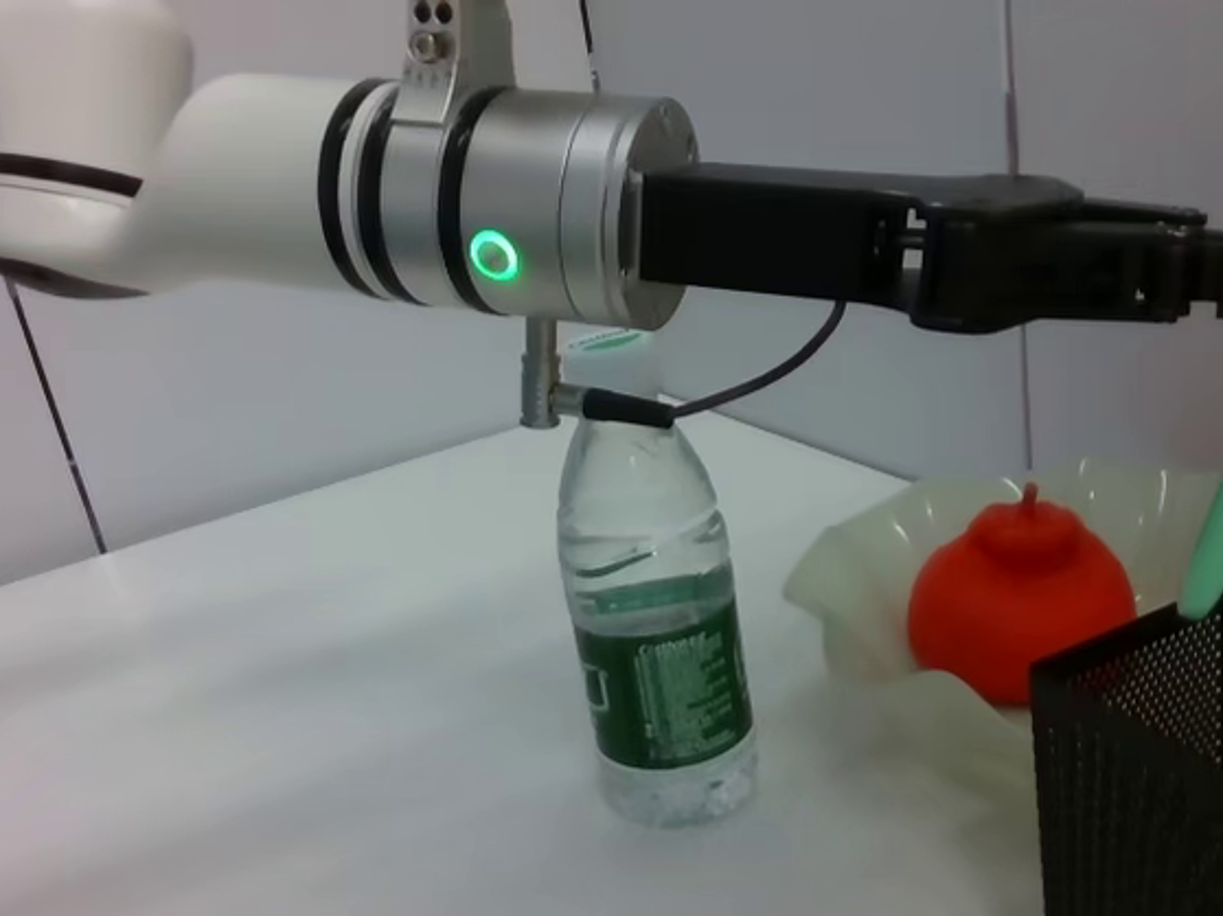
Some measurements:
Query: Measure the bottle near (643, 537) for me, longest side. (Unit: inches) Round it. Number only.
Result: 6
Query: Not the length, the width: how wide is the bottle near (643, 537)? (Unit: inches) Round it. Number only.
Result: 2
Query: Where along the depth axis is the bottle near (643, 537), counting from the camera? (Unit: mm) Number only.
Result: 441
